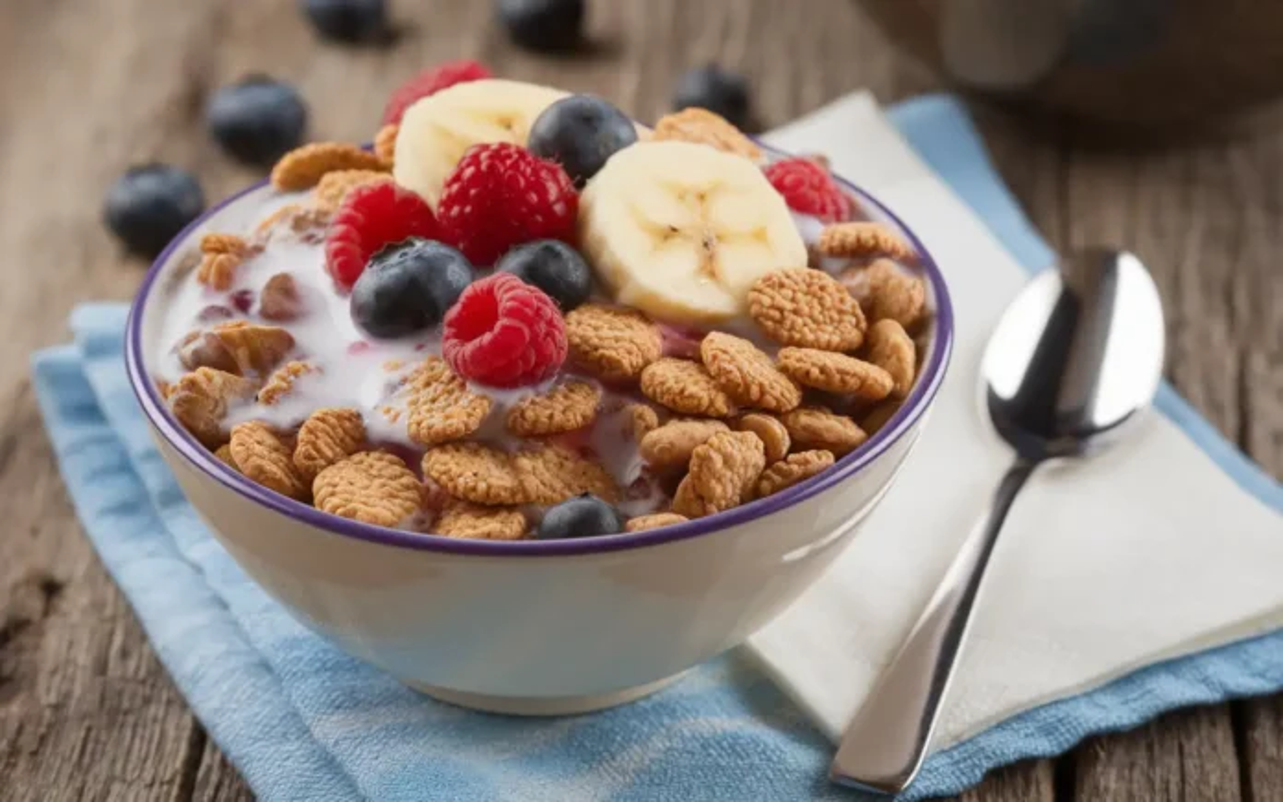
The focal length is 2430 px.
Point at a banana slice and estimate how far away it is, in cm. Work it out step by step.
Position in the image: (684, 231)
Edge pixels: (579, 211), (804, 251)
Span in the image = sqrt((804 - 579)^2 + (251 - 211)^2) = 229 px
True span: about 3.6 cm
Distance = focal length * true span / span in the image = 2430 * 3.6 / 229 = 38.2 cm
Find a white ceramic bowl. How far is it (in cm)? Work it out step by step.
Position in the image: (529, 583)
Edge pixels: (209, 522), (817, 572)
Span in the image = sqrt((817 - 209)^2 + (572 - 522)^2) = 610 px
True span: about 8.9 cm
Distance = focal length * true span / span in the image = 2430 * 8.9 / 610 = 35.5 cm
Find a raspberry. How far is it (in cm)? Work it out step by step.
Position in the image: (506, 201)
Edge pixels: (437, 207), (577, 196)
Span in the image = sqrt((577 - 437)^2 + (207 - 196)^2) = 140 px
True span: about 2.1 cm
Distance = focal length * true span / span in the image = 2430 * 2.1 / 140 = 36.5 cm
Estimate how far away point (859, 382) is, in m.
0.359
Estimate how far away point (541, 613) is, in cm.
34.9
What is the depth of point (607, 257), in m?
0.375
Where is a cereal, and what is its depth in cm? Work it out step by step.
Position in the image: (835, 373)
Edge pixels: (776, 358), (891, 388)
Span in the image = sqrt((891 - 776)^2 + (388 - 358)^2) = 119 px
True span: about 1.7 cm
Distance = focal length * true span / span in the image = 2430 * 1.7 / 119 = 34.7 cm
